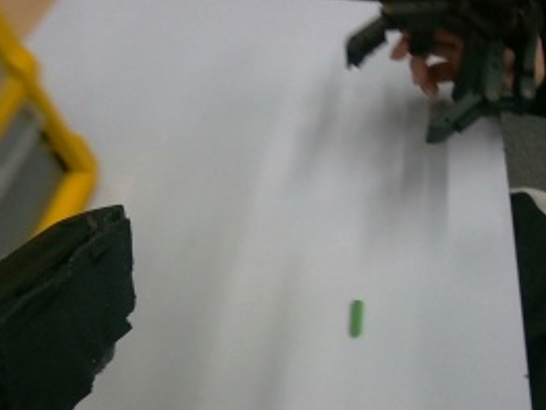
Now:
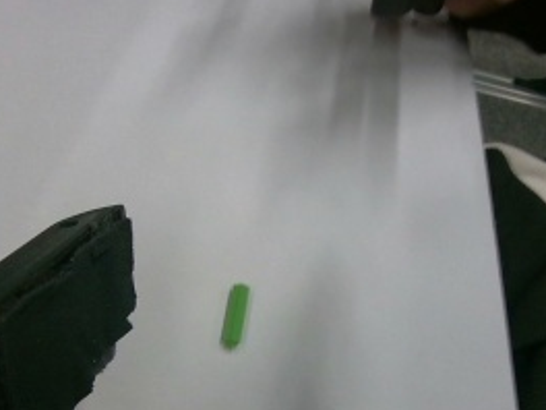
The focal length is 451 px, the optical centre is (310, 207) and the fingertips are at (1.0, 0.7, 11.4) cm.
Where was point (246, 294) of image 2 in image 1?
[361, 305]
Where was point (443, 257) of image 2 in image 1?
[480, 278]
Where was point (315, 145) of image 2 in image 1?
[392, 206]
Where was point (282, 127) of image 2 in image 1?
[370, 194]
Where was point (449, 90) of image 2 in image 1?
[484, 155]
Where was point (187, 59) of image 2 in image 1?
[305, 151]
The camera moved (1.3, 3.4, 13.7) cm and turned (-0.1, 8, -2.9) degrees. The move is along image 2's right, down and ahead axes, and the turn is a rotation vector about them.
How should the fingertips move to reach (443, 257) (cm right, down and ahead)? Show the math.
Match in image 1: (480, 278)
Lens distortion: small
Corrected for the turn = (480, 278) rotated by (0.1, -8, 2.9) degrees = (408, 281)
Parallax in x = 408 - 443 = -35 px
Pixels from centre = 408 - 310 = 98 px
Depth = (focal length · move right - pixels from centre · move ahead) / parallax = (451 · 1.3 - 98 · 13.7) / (-35) = (586.3 - 1342.6) / (-35) = -756.3 / (-35) = 21.6 cm
Right of the camera = (x - centre x) · depth / focal length = (443 - 310) · 21.6 / 451 = 6.4 cm
Down from the camera = (y - centre y) · depth / focal length = (257 - 207) · 21.6 / 451 = 2.4 cm
Offset = (right, down, depth) - fingertips = (6.4, 2.4, 21.6) - (1.0, 0.7, 11.4) = (5.4, 1.7, 10.2) cm
Between the fingers? no
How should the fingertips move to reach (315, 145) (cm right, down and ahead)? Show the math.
Match in image 1: (392, 206)
Lens distortion: small
Corrected for the turn = (392, 206) rotated by (0.1, -8, 2.9) degrees = (328, 208)
Parallax in y = 208 - 145 = 63 px
Pixels from centre = 208 - 207 = 1 px
Depth = (focal length · move down - pixels from centre · move ahead) / parallax = (451 · 3.4 - 1 · 13.7) / 63 = (1533.4 - 13.7) / 63 = 1519.7 / 63 = 24.1 cm
Right of the camera = (x - centre x) · depth / focal length = (315 - 310) · 24.1 / 451 = 0.3 cm
Down from the camera = (y - centre y) · depth / focal length = (145 - 207) · 24.1 / 451 = -3.3 cm
Offset = (right, down, depth) - fingertips = (0.3, -3.3, 24.1) - (1.0, 0.7, 11.4) = (-0.7, -4.0, 12.7) cm
Between the fingers? no
